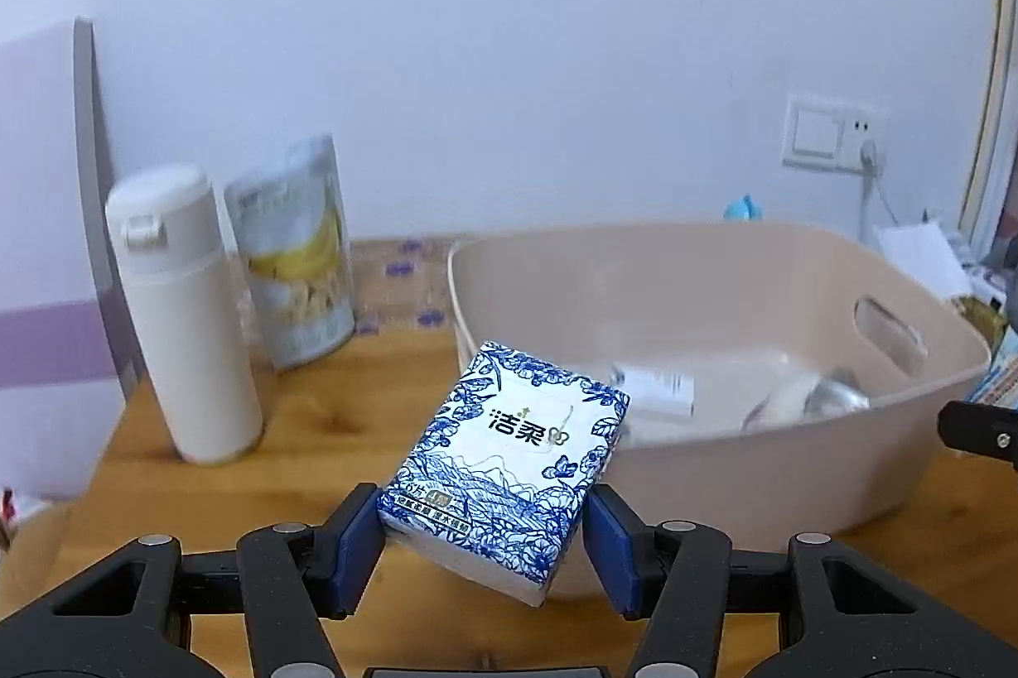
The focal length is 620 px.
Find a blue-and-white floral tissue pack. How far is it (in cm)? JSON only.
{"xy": [489, 490], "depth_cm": 14.1}
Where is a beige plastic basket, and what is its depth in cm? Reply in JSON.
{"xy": [737, 307], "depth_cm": 43.6}
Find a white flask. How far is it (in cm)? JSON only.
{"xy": [162, 225], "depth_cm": 28.0}
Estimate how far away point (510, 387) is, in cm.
16.1
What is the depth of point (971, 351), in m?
0.279
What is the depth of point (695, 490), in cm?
23.2
